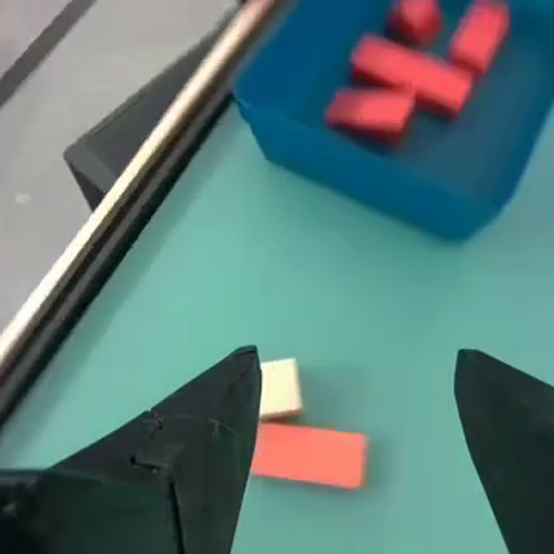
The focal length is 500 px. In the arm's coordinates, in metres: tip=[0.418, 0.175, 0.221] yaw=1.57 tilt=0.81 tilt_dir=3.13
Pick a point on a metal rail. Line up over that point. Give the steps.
Metal rail: pixel (96, 263)
Spot straight below the gripper: (333, 466)
Error right in the image ≈ -0.157 m
Error up in the image ≈ 0.128 m
Image right, in the arm's axes = (cos(yaw), sin(yaw)) = (cos(1.57), sin(1.57)) = (0.001, 1.000)
Image up, in the arm's axes = (-sin(yaw), cos(yaw)) = (-1.000, 0.001)
Move = error right * image right + error up * image up = -0.157 * (0.001, 1.000) + 0.128 * (-1.000, 0.001) = (-0.128, -0.157) m
Target = tip + move = (0.418, 0.175) + (-0.128, -0.157) = (0.290, 0.018) m
Distance to move = sqrt((-0.128)^2 + (-0.157)^2) = 0.203 m
Lined up before moving (within 0.02 m)? 0.203 >= 0.02, so no
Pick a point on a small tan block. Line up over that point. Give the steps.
Small tan block: pixel (277, 390)
Spot straight below the gripper: (333, 466)
Error right in the image ≈ -0.032 m
Error up in the image ≈ 0.039 m
Image right, in the arm's axes = (cos(yaw), sin(yaw)) = (cos(1.57), sin(1.57)) = (0.001, 1.000)
Image up, in the arm's axes = (-sin(yaw), cos(yaw)) = (-1.000, 0.001)
Move = error right * image right + error up * image up = -0.032 * (0.001, 1.000) + 0.039 * (-1.000, 0.001) = (-0.039, -0.032) m
Target = tip + move = (0.418, 0.175) + (-0.039, -0.032) = (0.379, 0.143) m
Distance to move = sqrt((-0.039)^2 + (-0.032)^2) = 0.050 m
Lined up before moving (within 0.02 m)? 0.050 >= 0.02, so no
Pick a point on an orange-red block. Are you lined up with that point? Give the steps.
Orange-red block: pixel (310, 459)
Spot straight below the gripper: (333, 466)
Error right in the image ≈ -0.013 m
Error up in the image ≈ 0.004 m
Image right, in the arm's axes = (cos(yaw), sin(yaw)) = (cos(1.57), sin(1.57)) = (0.001, 1.000)
Image up, in the arm's axes = (-sin(yaw), cos(yaw)) = (-1.000, 0.001)
Move = error right * image right + error up * image up = -0.013 * (0.001, 1.000) + 0.004 * (-1.000, 0.001) = (-0.004, -0.013) m
Target = tip + move = (0.418, 0.175) + (-0.004, -0.013) = (0.414, 0.162) m
Distance to move = sqrt((-0.004)^2 + (-0.013)^2) = 0.014 m
Lined up (within 0.02 m)? 0.014 < 0.02, so yes
